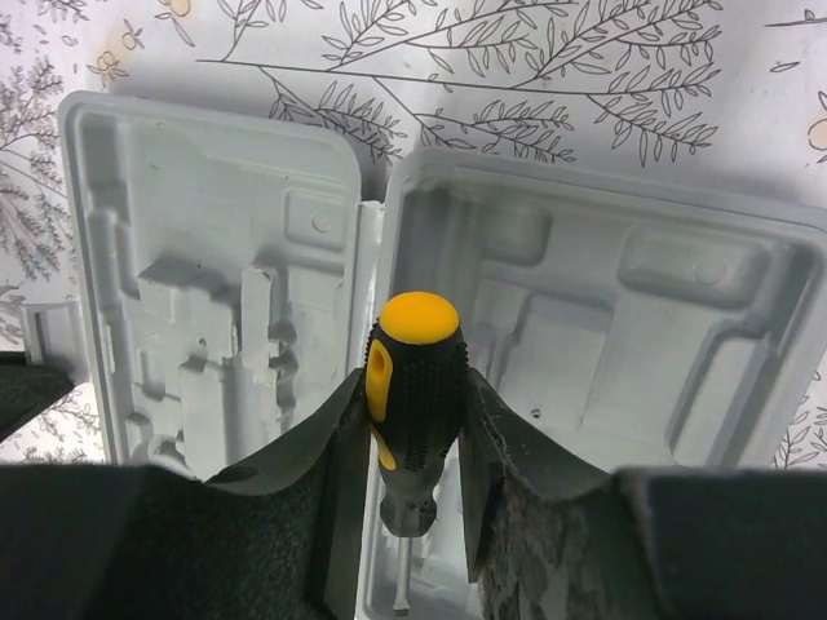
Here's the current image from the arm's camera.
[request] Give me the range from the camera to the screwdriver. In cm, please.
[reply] 11.6 centimetres
